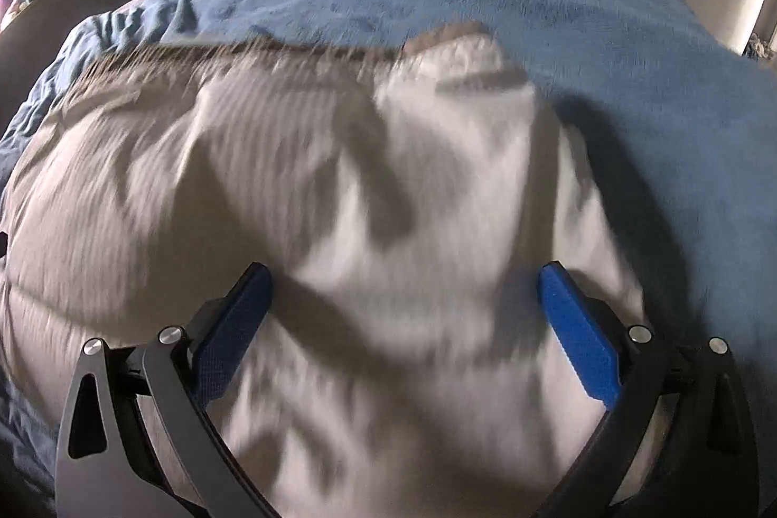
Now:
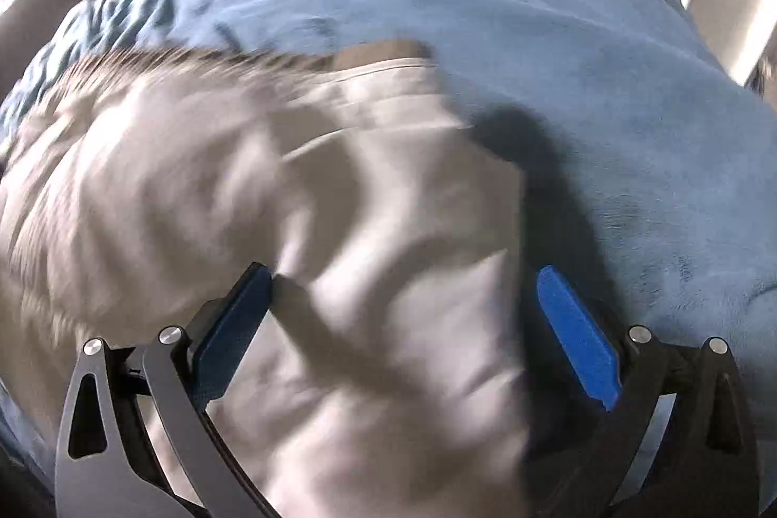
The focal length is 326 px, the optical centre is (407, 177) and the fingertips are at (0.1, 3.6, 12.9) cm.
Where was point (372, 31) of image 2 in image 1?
[418, 25]
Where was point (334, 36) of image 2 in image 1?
[381, 31]
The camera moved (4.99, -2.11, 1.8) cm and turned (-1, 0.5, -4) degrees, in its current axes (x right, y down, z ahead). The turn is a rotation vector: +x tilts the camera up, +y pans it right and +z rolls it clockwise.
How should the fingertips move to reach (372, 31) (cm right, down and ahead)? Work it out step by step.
Match in image 1: (418, 25)
Lens distortion: too large to triangulate
Depth ≈ 27.2 cm
Right of the camera ≈ -3.1 cm
Down from the camera ≈ -13.1 cm
From the fingertips = (right, down, depth) - fingertips = (-3.1, -13.1, 27.2) - (0.1, 3.6, 12.9) = (-3.2, -16.7, 14.3) cm
Between the fingers? no
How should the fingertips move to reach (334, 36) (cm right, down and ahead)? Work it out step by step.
Match in image 1: (381, 31)
Lens distortion: too large to triangulate
Depth ≈ 28.0 cm
Right of the camera ≈ -6.8 cm
Down from the camera ≈ -13.2 cm
From the fingertips = (right, down, depth) - fingertips = (-6.8, -13.2, 28.0) - (0.1, 3.6, 12.9) = (-6.9, -16.8, 15.1) cm
Between the fingers? no
